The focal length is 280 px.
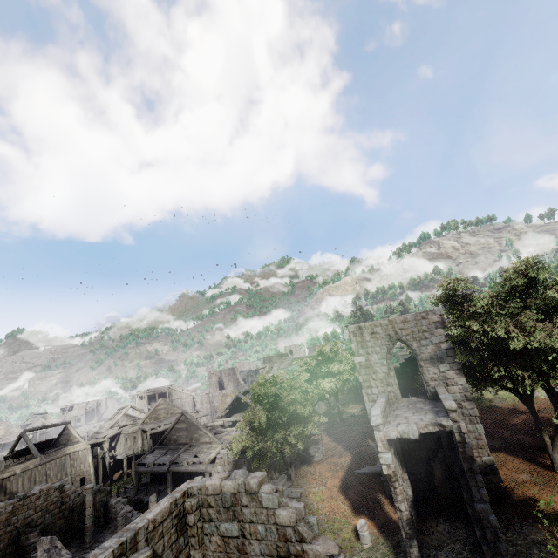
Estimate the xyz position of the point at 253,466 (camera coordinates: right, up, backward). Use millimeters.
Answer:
(-1756, -12767, -19047)

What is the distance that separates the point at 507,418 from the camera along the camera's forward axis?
22141 millimetres

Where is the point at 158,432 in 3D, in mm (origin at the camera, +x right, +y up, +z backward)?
(-18706, -23838, -43219)

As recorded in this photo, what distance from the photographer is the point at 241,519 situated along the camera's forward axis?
9.42 m

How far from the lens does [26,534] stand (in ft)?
64.7

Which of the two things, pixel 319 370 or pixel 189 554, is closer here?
pixel 189 554

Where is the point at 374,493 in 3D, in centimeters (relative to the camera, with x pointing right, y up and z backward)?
(591, -1325, -1727)

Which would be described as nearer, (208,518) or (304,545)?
(304,545)

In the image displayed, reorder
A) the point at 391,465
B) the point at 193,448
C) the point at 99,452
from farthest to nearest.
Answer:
the point at 99,452, the point at 193,448, the point at 391,465

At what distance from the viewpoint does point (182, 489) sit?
10227 mm

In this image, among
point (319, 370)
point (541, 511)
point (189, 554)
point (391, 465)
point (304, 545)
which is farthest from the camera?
point (319, 370)

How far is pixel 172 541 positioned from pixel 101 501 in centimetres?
2254

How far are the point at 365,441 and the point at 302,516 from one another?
17637 millimetres

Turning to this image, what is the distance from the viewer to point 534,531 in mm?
12477

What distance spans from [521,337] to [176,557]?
17017mm

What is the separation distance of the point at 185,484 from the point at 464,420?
15.2m

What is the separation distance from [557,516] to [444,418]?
24.4 ft

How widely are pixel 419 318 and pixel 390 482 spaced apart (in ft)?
30.9

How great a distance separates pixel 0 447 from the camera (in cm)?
6038

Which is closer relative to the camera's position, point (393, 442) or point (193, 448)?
point (393, 442)

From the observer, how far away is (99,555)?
7270 millimetres

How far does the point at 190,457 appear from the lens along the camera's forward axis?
81.9 feet

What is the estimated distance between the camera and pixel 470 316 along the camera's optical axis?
15875 millimetres
